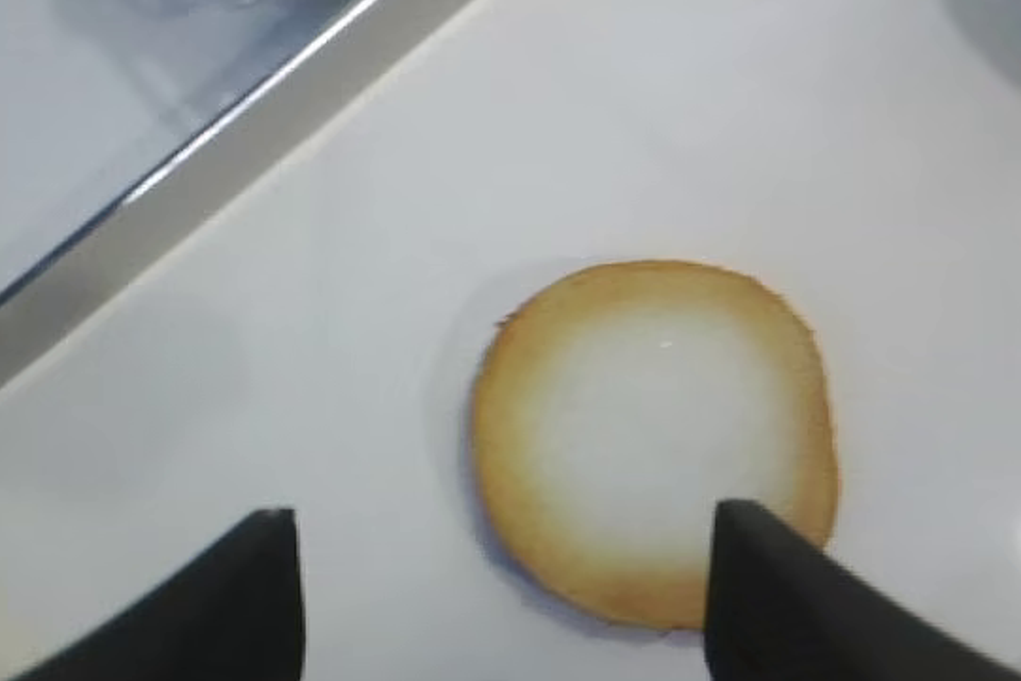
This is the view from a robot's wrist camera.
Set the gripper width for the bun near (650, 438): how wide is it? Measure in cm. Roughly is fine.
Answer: 9 cm.
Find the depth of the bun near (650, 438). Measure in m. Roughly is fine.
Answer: 0.23 m.
